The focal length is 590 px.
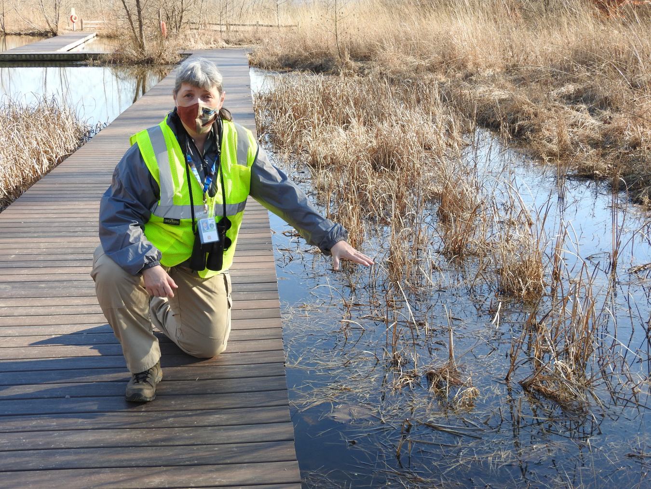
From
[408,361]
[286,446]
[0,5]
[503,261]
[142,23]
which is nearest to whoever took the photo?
[286,446]

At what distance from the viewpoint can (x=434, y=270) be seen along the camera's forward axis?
4016mm

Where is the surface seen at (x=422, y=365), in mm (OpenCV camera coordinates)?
(483, 604, 2971)

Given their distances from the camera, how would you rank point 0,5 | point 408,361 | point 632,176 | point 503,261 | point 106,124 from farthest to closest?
point 0,5 > point 106,124 > point 632,176 > point 503,261 > point 408,361

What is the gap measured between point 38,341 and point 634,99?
6.15 meters

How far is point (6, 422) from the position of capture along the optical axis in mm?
2061

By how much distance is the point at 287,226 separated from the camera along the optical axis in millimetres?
4945

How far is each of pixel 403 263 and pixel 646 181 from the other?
9.46 ft

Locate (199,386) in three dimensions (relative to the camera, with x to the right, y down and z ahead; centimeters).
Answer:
(-49, 55, 229)

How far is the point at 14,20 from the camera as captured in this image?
22312 millimetres

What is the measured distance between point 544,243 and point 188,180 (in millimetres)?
2430

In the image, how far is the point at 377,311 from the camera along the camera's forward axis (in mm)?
3516

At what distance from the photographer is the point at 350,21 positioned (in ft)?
49.1

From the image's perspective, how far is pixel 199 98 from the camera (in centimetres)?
213

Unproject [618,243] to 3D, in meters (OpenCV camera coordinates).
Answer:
(1.82, -0.01, 3.69)

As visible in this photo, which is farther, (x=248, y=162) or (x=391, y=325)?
(x=391, y=325)

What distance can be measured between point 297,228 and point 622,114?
18.0 ft

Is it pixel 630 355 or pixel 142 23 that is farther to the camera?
pixel 142 23

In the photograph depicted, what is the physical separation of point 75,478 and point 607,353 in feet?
7.98

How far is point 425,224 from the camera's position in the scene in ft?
15.4

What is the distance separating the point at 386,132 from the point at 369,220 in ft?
4.70

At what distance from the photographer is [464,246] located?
4172mm

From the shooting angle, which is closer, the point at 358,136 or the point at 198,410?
the point at 198,410
